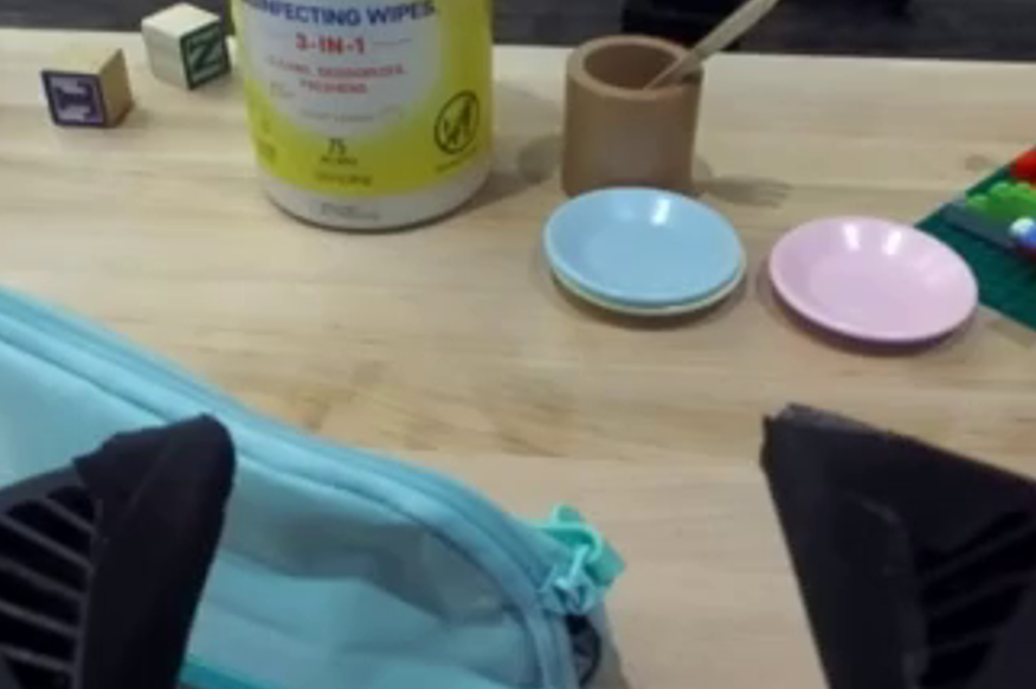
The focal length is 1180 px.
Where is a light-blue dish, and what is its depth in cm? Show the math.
Pixel: (645, 243)
Edge pixels: (545, 247), (741, 247)
Span in pixels = 741 - 545 = 196 px
Physical span ≈ 7.8 cm
Depth = focal length × physical span / span in pixels = 1180 × 7.8 / 196 = 47.0 cm
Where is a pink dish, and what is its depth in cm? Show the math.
Pixel: (867, 275)
Edge pixels: (769, 265), (976, 295)
Span in pixels = √((976 - 769)² + (295 - 265)²) = 209 px
Physical span ≈ 7.9 cm
Depth = focal length × physical span / span in pixels = 1180 × 7.9 / 209 = 44.6 cm
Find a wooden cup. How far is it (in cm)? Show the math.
Pixel: (629, 127)
Edge pixels: (564, 115), (696, 115)
Span in pixels = 696 - 564 = 132 px
Physical span ≈ 5.5 cm
Depth = focal length × physical span / span in pixels = 1180 × 5.5 / 132 = 49.2 cm
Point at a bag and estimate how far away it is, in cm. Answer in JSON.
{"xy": [400, 626], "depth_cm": 28.4}
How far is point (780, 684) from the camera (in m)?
0.334
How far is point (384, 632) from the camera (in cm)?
28.5
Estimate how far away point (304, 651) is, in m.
0.293
